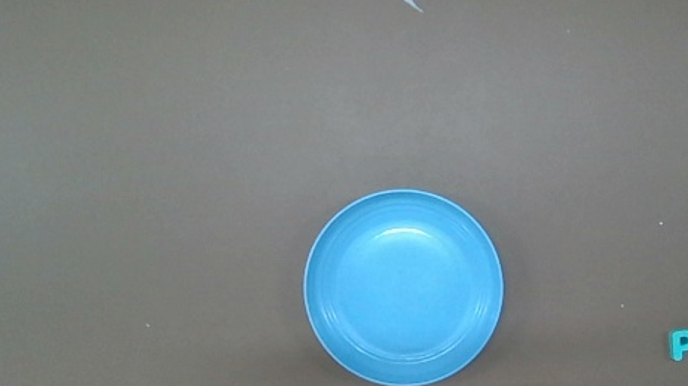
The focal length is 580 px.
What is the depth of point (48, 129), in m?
0.587
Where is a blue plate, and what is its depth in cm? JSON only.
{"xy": [401, 285], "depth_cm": 58.8}
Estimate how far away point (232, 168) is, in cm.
58.8
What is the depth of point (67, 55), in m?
0.582
